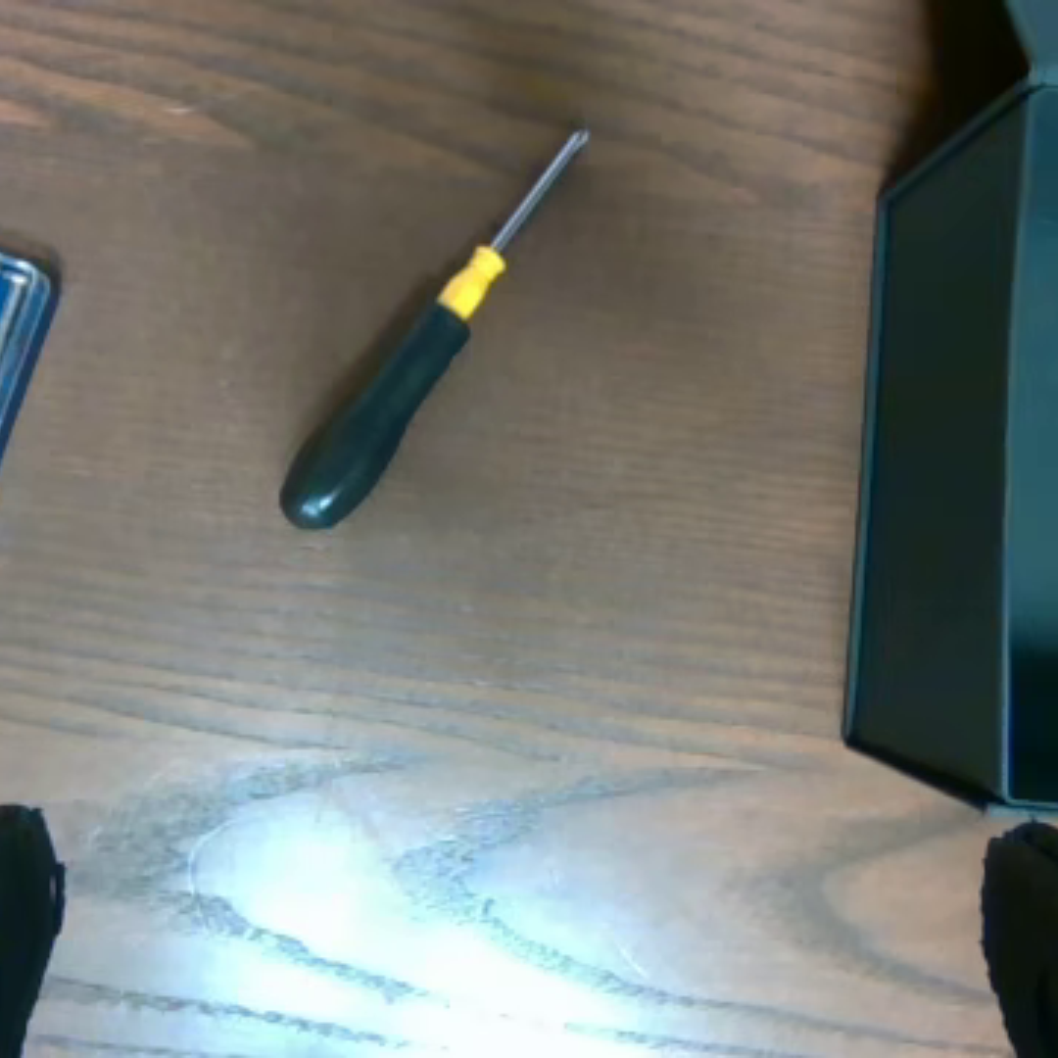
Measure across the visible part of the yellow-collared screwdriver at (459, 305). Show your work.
True size ≈ 15.2 cm
Endpoints: (295, 524), (586, 136)
Size in the image = sqrt((586 - 295)^2 + (524 - 136)^2) = 485 px
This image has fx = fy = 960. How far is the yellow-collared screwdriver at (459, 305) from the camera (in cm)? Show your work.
Distance = focal length * true size / size in the image = 960 * 15.2 / 485 = 30.1 cm
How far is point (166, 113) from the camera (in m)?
0.288
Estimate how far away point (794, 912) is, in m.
0.301
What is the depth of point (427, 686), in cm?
29.0
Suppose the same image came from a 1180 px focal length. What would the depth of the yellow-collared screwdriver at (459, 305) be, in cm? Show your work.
Distance = focal length * true size / size in the image = 1180 * 15.2 / 485 = 37.0 cm
